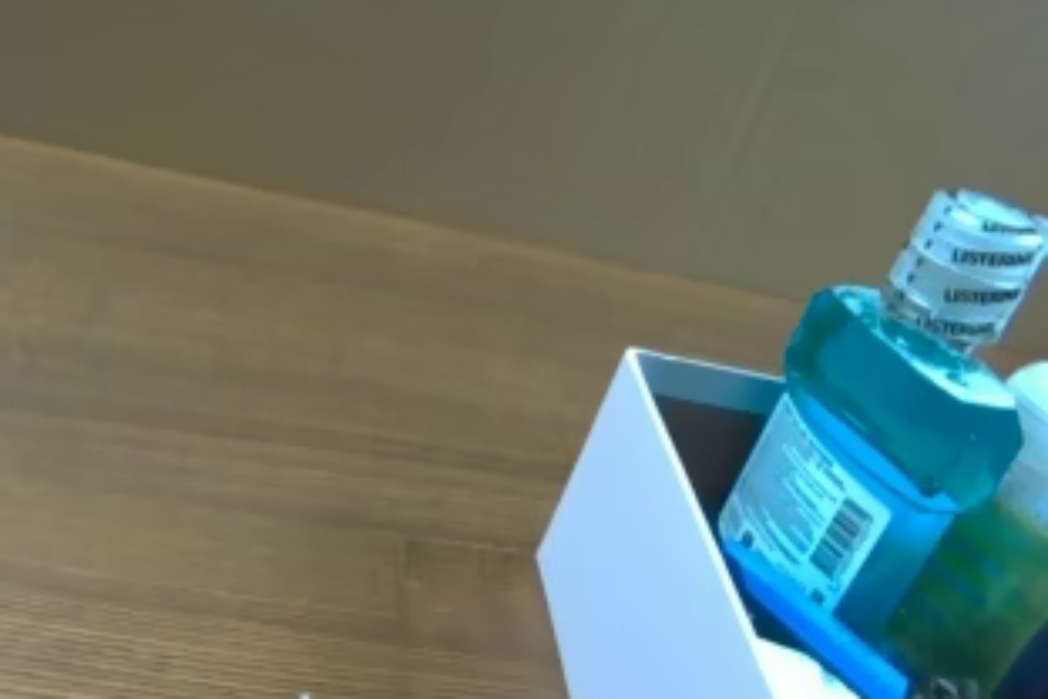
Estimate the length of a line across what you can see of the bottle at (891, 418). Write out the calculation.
Actual size ≈ 12.5 cm
Edge pixels: (803, 596), (1000, 202)
Apparent size = √((1000 - 803)² + (596 - 202)²) = 441 px
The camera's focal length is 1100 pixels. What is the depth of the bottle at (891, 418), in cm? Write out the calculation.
Distance from the camera = focal length · actual size / apparent size = 1100 · 12.5 / 441 = 31.2 cm
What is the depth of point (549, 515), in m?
0.42
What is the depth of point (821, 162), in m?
0.63
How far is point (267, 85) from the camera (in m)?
0.59
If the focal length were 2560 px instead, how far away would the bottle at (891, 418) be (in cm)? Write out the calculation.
Distance from the camera = focal length · actual size / apparent size = 2560 · 12.5 / 441 = 72.6 cm
